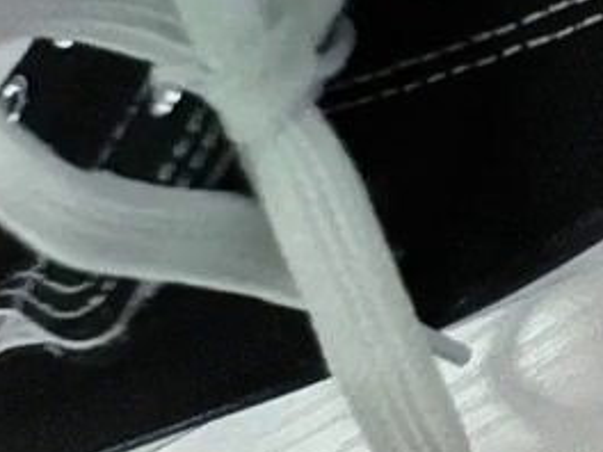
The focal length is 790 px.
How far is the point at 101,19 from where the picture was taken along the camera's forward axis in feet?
0.224

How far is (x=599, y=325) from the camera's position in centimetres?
10.9

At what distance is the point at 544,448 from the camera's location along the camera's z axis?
0.381 feet

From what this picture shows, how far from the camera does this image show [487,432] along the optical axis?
121 millimetres

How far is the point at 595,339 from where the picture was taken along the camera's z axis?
0.359 ft

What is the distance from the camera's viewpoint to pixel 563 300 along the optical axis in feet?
0.366

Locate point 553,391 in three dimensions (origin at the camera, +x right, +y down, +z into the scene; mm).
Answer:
(38, 26, 114)

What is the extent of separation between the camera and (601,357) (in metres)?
0.109

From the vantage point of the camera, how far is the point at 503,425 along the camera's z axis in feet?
0.391

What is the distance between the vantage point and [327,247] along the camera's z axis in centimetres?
7.4
